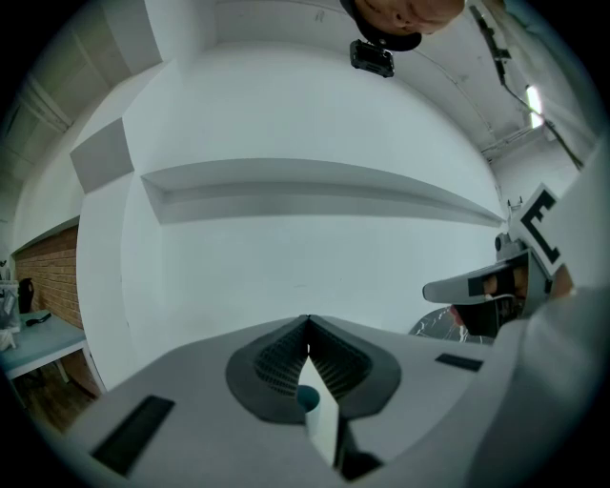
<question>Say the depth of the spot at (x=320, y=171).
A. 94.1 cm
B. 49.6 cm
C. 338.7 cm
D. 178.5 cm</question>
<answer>B. 49.6 cm</answer>
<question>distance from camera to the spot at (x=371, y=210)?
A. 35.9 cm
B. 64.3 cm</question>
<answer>B. 64.3 cm</answer>
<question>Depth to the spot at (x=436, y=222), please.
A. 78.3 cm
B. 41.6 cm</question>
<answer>A. 78.3 cm</answer>
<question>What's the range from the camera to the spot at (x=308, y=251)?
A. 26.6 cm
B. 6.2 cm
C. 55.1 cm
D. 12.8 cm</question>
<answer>C. 55.1 cm</answer>
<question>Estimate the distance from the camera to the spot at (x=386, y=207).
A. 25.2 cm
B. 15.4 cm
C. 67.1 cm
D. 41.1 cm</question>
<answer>C. 67.1 cm</answer>
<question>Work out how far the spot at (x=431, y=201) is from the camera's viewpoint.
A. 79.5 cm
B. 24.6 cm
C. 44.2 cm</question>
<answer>A. 79.5 cm</answer>
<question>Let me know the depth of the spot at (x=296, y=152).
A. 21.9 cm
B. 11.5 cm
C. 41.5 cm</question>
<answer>C. 41.5 cm</answer>
